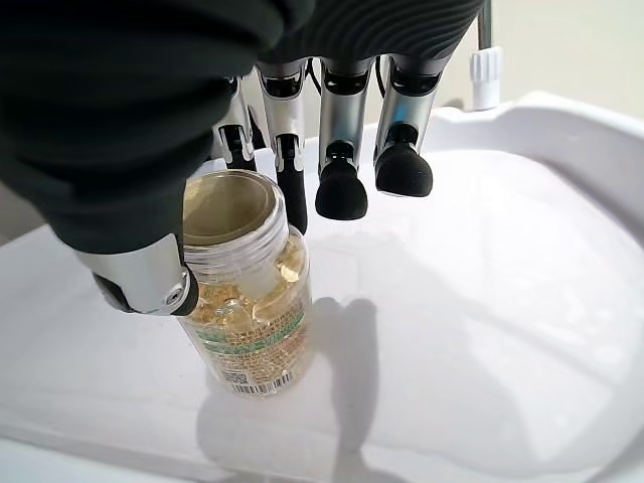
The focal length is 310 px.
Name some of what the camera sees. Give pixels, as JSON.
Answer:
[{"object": "medicine bottle", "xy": [246, 293]}]

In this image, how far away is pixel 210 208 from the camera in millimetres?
104

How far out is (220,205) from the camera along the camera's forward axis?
0.106 metres

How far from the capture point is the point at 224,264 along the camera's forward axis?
0.301ft

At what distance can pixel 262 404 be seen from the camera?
0.453 ft

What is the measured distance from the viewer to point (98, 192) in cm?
3.9

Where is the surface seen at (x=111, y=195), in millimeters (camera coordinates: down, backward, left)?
(-6, -39, 26)

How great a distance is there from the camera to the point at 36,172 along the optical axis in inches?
1.43

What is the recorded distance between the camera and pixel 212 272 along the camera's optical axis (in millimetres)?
93

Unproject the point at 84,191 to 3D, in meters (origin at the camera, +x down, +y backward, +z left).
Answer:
(-0.007, -0.038, 0.029)

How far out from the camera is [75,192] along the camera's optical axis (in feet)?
0.124
